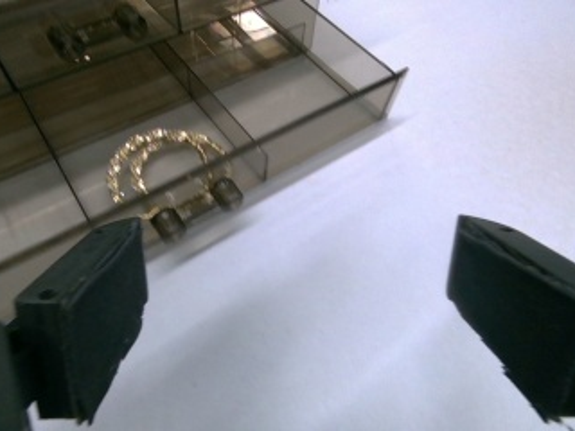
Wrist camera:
Prompt: How far off is the surface at (123, 103) from whoever took this picture (m)? Roughly is fine.
Response: About 0.19m.

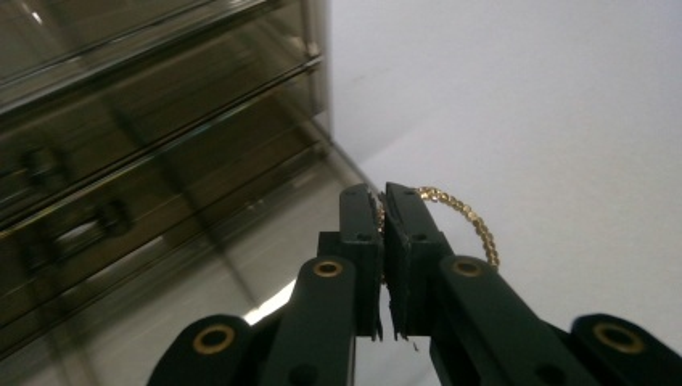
Prompt: How far off is the surface at (229, 137) from whoever took this picture (m)? Roughly is fine.
Response: About 0.15m.

